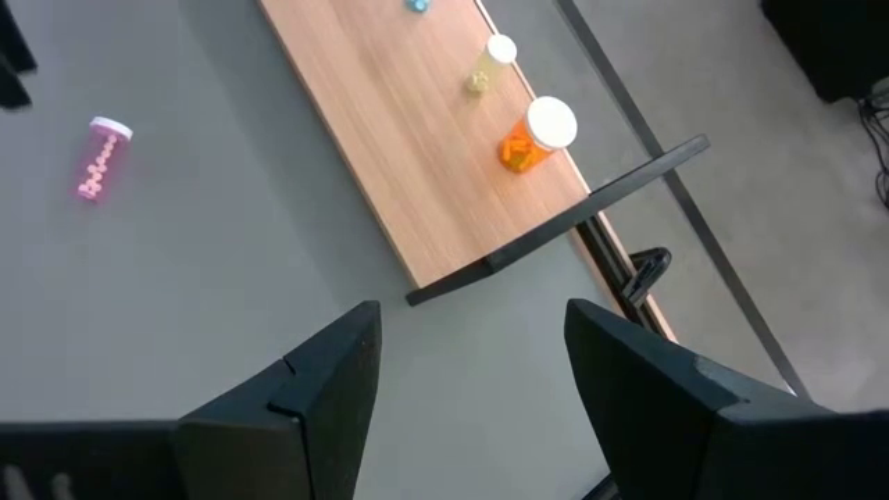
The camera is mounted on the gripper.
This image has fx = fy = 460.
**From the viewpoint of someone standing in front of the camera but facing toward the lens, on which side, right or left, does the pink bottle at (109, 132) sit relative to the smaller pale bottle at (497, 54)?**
right

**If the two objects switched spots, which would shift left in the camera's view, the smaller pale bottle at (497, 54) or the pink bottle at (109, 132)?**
the smaller pale bottle

